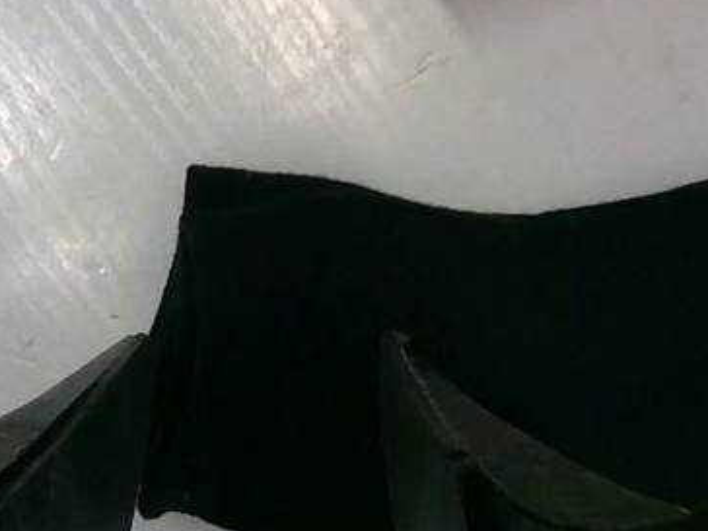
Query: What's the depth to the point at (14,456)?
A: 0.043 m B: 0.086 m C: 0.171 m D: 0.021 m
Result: B
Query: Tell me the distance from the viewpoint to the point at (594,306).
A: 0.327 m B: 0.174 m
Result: B
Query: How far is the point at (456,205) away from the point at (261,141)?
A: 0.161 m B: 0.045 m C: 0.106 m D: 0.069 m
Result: B
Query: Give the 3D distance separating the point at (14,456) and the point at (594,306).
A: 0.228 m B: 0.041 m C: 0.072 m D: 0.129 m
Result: D
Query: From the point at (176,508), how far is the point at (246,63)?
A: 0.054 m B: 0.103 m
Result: B
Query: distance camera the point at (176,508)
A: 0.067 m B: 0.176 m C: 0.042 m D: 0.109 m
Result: B
